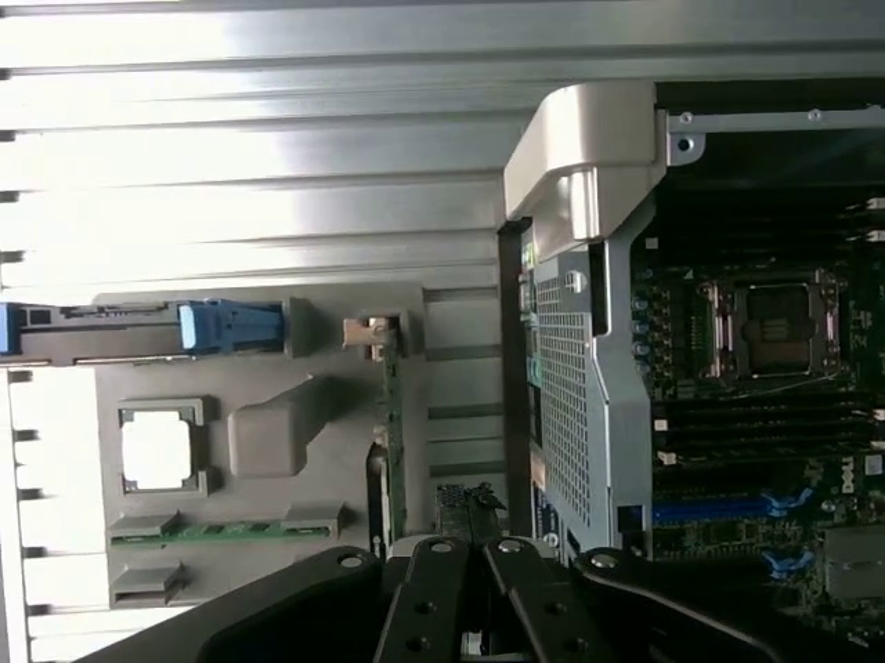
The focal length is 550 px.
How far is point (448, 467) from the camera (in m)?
0.373
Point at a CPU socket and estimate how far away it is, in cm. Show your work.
Pixel: (776, 321)
Endpoints: (712, 330), (836, 321)
Size in pixels = √((836 - 712)² + (330 - 321)²) = 124 px
True size ≈ 8.4 cm
Distance from the camera = focal length · true size / size in pixels = 550 · 8.4 / 124 = 37.3 cm
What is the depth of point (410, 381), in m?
0.366
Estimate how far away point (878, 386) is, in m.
0.362
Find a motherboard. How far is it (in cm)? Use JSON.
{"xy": [757, 290], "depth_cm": 35.4}
